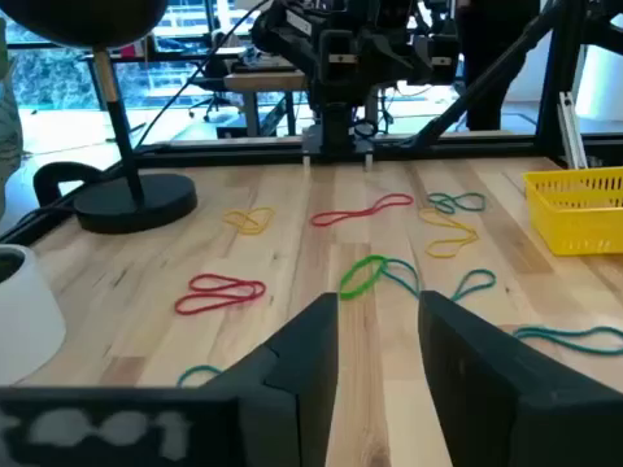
1. what is distance of the spot at pixel [209, 279] to the camera
Give it in centimeters.
42.9
2. what is distance of the spot at pixel [374, 279] to the camera
Give it in centimeters.
40.7
3. what is distance of the spot at pixel [467, 350] to the camera
Give it in centimeters.
7.3
4. what is distance of the spot at pixel [81, 367] to the camera
Give it in centimeters.
33.1
5. what is distance of the spot at pixel [226, 148] to the camera
Give it in centimeters.
80.0
6. what is distance of the spot at pixel [425, 214] to the camera
Give it in centimeters.
52.8
7. How far into the scene is the spot at pixel [445, 118], counting from the camera in centimeters?
69.9
8. What is the true 3D distance from the spot at pixel [226, 148] to the spot at pixel [425, 214] in centimeters?
42.8
